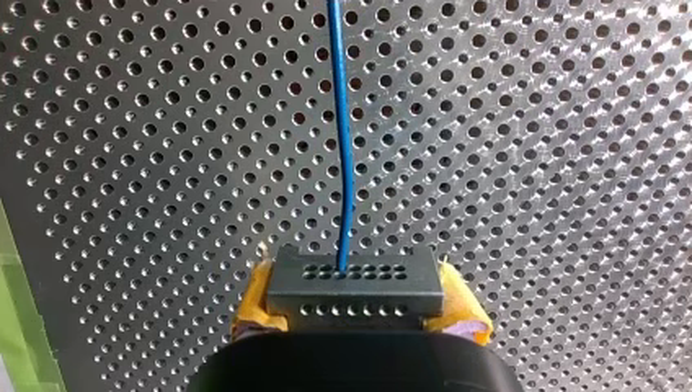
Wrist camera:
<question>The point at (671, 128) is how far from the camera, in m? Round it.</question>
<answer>Roughly 0.35 m from the viewpoint.</answer>
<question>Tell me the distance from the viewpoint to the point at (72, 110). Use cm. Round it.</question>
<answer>Around 32 cm.</answer>
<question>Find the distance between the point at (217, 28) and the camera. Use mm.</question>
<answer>It's roughly 307 mm from the lens.</answer>
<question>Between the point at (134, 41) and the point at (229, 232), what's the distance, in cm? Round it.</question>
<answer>Around 14 cm, point to point.</answer>
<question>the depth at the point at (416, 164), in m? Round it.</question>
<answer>Approximately 0.36 m.</answer>
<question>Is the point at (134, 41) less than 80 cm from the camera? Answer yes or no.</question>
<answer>Yes</answer>
